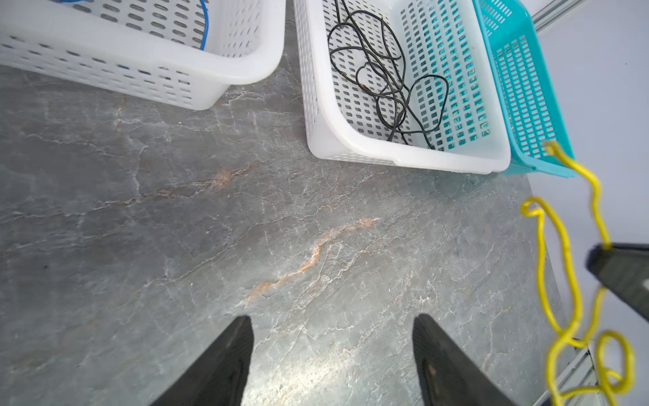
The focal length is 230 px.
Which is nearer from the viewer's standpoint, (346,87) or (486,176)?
(346,87)

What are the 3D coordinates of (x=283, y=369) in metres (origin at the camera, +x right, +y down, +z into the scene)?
(-0.040, 0.140, 0.202)

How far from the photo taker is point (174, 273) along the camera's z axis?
0.178 m

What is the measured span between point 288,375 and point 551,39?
0.874m

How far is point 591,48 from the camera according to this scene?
51.6 centimetres

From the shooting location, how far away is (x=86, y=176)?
0.165 m

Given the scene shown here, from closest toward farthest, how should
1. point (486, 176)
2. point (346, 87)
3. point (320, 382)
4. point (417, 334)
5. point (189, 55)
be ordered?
point (417, 334) < point (189, 55) < point (320, 382) < point (346, 87) < point (486, 176)

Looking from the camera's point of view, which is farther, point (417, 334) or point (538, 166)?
point (538, 166)

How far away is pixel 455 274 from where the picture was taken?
343mm

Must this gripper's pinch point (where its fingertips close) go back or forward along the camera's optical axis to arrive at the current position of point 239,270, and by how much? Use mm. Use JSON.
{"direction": "forward", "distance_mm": 107}

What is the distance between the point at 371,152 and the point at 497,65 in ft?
1.823

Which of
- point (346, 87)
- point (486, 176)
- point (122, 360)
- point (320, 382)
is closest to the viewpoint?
point (122, 360)

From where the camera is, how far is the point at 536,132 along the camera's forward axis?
0.458 metres

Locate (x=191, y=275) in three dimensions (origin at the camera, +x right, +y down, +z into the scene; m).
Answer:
(-0.111, 0.057, 0.183)

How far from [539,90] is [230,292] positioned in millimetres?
635

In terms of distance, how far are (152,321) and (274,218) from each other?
0.381 feet

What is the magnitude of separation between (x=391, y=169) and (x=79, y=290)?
32.1 cm

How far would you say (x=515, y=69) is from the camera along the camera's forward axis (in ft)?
1.608

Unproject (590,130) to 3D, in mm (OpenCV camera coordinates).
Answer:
(595, -147, 518)

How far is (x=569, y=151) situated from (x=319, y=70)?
523 mm

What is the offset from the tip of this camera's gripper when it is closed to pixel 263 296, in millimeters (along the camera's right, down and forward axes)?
(-58, 31, 112)

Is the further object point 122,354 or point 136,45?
point 122,354

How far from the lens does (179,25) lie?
0.716ft

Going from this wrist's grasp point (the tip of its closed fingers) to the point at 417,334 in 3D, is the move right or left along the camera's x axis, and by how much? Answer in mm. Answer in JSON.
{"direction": "right", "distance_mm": 36}

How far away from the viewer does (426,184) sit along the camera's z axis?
13.98 inches

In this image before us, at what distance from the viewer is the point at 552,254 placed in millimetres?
529

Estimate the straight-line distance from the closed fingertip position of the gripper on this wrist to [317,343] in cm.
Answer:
15.0
